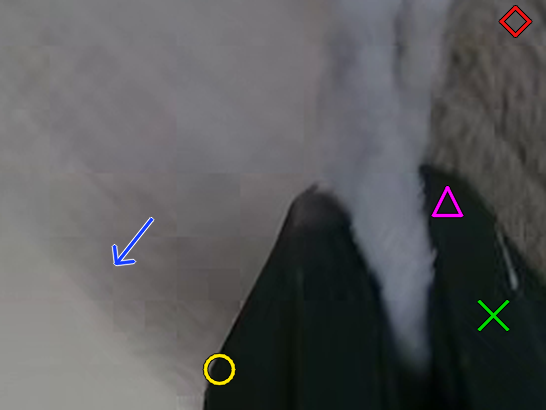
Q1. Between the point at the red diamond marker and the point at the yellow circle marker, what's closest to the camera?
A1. It's the point at the yellow circle marker.

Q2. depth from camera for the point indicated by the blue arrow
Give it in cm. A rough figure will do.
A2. The camera is 13 centimeters from the point indicated by the blue arrow.

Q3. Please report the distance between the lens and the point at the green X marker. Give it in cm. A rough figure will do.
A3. Roughly 7 centimeters from the viewpoint.

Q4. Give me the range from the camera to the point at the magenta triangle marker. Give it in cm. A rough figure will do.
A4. Roughly 8 centimeters from the viewpoint.

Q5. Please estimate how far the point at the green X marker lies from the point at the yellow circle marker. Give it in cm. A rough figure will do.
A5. They're about 2 centimeters apart.

